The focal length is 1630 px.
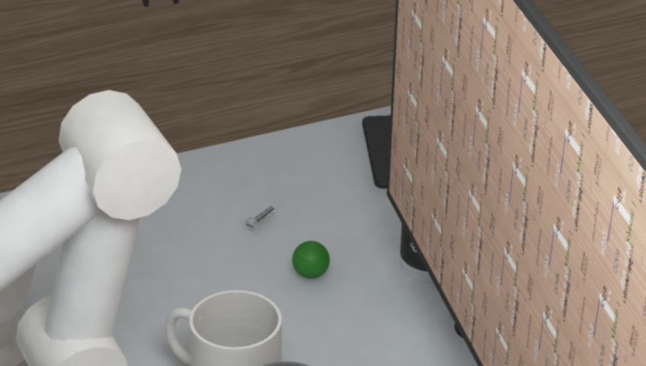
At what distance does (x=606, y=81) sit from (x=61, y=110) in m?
1.198

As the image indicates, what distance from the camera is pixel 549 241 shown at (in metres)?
1.215

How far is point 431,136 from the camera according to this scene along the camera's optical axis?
1462 mm

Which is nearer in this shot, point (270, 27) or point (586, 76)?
point (586, 76)

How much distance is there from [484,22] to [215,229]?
581 millimetres

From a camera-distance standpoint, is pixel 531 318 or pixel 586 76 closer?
pixel 586 76

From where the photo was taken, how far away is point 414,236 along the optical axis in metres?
1.559

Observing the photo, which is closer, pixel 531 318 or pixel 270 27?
pixel 531 318

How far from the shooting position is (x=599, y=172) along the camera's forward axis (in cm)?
110.6

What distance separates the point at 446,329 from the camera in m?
1.649

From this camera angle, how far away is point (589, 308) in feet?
3.800

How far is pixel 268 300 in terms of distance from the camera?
1531 mm

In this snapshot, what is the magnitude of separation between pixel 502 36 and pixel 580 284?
0.207m

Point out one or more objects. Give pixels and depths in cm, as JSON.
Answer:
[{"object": "ball", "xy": [311, 259], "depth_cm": 168.7}, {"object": "bolt", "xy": [254, 221], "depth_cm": 177.2}]

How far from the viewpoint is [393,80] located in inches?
61.23

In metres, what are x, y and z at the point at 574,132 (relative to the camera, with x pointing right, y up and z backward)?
(0.176, 0.035, -1.139)

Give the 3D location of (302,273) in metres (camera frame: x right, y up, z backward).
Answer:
(-0.021, -0.094, -1.695)

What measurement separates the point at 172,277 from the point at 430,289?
0.887 ft
